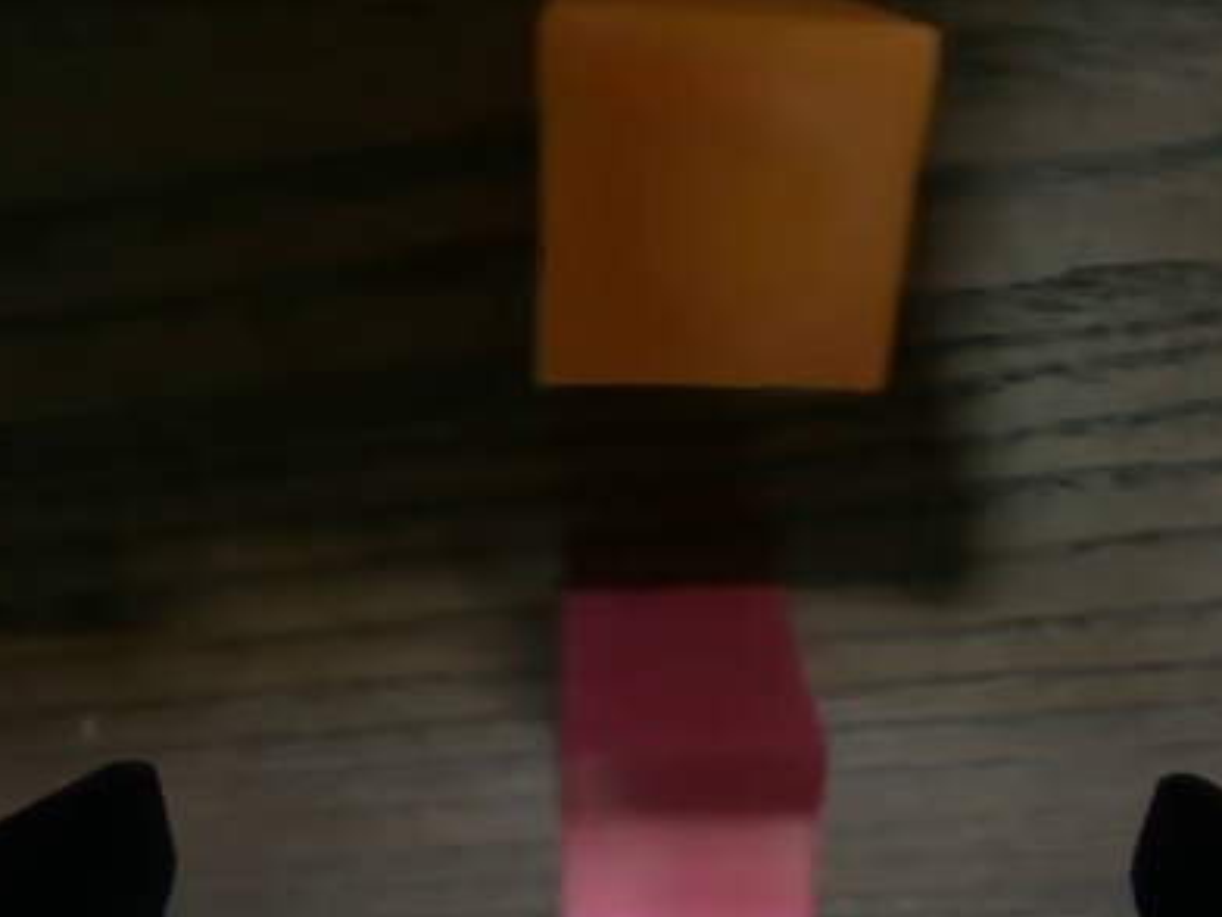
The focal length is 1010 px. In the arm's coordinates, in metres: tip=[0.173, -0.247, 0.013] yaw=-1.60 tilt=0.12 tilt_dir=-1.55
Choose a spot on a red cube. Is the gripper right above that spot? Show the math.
Red cube: pixel (690, 796)
Where the gripper would land: (641, 835)
Gap right in the image ≈ 0.004 m
Gap up in the image ≈ 0.007 m
Image right, in the arm's axes = (cos(yaw), sin(yaw)) = (cos(-1.60), sin(-1.60)) = (-0.029, -1.000)
Image up, in the arm's axes = (-sin(yaw), cos(yaw)) = (1.000, -0.029)
Move = gap right * image right + gap up * image up = 0.004 * (-0.029, -1.000) + 0.007 * (1.000, -0.029) = (0.007, -0.004) m
Target = tip + move = (0.173, -0.247) + (0.007, -0.004) = (0.180, -0.251) m
Length of the move = sqrt(0.007^2 + (-0.004)^2) = 0.008 m
Lined up (within 0.02 m)? 0.008 < 0.02, so yes
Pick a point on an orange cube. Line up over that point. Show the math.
Orange cube: pixel (731, 185)
Where the gripper would land: (641, 835)
Gap right in the image ≈ 0.006 m
Gap up in the image ≈ 0.062 m
Image right, in the arm's axes = (cos(yaw), sin(yaw)) = (cos(-1.60), sin(-1.60)) = (-0.029, -1.000)
Image up, in the arm's axes = (-sin(yaw), cos(yaw)) = (1.000, -0.029)
Move = gap right * image right + gap up * image up = 0.006 * (-0.029, -1.000) + 0.062 * (1.000, -0.029) = (0.062, -0.008) m
Target = tip + move = (0.173, -0.247) + (0.062, -0.008) = (0.235, -0.255) m
Length of the move = sqrt(0.062^2 + (-0.008)^2) = 0.063 m
Lined up before the move (within 0.02 m)? 0.063 >= 0.02, so no
